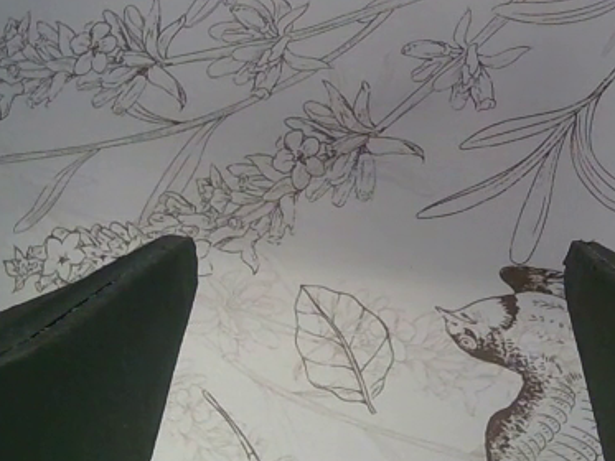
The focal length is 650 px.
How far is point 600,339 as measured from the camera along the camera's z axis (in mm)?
122

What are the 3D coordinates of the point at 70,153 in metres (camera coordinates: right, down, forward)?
(-0.095, -0.031, 0.272)

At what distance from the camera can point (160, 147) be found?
26.1cm

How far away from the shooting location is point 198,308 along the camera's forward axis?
25.1cm

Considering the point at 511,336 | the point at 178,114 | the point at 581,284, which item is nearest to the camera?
the point at 581,284

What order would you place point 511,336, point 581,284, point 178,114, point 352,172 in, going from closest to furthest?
point 581,284
point 511,336
point 352,172
point 178,114

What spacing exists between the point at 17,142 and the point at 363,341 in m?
0.164

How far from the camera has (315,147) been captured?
0.244 m

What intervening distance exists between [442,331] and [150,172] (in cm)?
12.8

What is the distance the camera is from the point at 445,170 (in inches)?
9.04

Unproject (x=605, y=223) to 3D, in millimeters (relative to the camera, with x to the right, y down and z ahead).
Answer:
(103, -2, 213)

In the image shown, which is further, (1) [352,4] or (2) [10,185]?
(2) [10,185]

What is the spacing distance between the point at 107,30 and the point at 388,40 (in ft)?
0.386

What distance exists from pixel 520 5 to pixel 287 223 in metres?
0.118

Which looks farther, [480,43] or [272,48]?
[272,48]

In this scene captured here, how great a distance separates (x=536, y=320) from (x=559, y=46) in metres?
0.098

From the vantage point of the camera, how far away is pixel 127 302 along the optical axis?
11.7 cm

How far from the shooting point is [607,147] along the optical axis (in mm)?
215

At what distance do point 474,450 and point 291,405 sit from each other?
66 millimetres

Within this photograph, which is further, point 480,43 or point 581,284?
point 480,43

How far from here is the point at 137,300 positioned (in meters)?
0.121

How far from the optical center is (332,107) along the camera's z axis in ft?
0.798

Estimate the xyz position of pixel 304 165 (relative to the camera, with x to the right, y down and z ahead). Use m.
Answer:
(-0.001, -0.025, 0.244)
